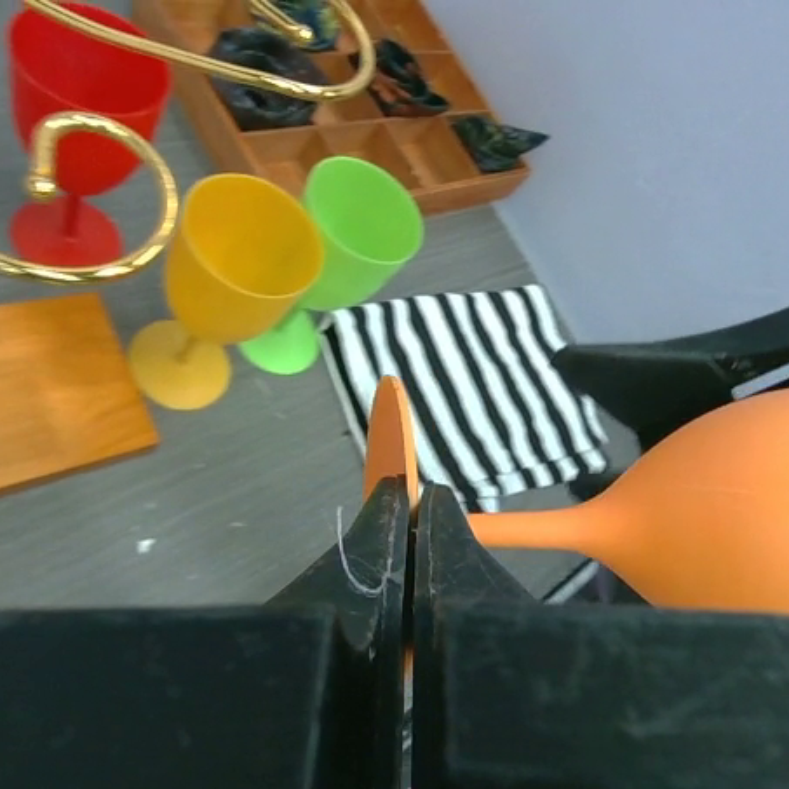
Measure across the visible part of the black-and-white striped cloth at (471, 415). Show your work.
Physical size ≈ 20.4 cm
Edge pixels: (427, 296), (501, 495)
Size in the image = √((501 − 427)² + (495 − 296)²) = 212 px
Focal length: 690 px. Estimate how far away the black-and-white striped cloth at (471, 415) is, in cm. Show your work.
Depth = focal length × physical size ÷ size in the image = 690 × 20.4 ÷ 212 = 66.4 cm
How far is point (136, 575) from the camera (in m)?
0.44
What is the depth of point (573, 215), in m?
0.79
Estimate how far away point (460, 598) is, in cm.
8.6
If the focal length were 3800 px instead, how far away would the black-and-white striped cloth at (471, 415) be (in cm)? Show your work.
Depth = focal length × physical size ÷ size in the image = 3800 × 20.4 ÷ 212 = 365.7 cm
